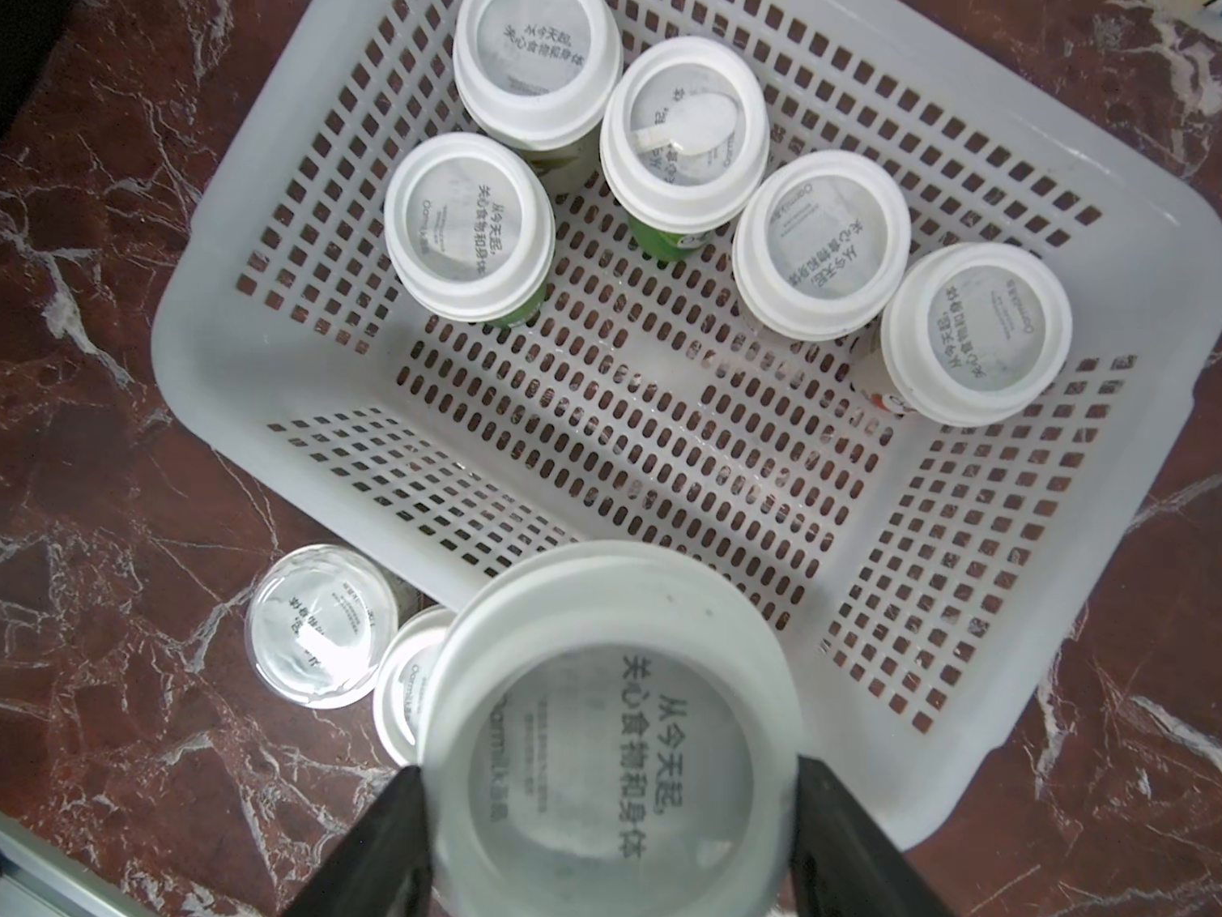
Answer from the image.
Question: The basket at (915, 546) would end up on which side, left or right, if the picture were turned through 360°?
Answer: right

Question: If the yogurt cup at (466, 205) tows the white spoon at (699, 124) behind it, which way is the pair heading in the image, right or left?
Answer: left

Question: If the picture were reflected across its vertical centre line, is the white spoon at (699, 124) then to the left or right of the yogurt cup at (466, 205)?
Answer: left

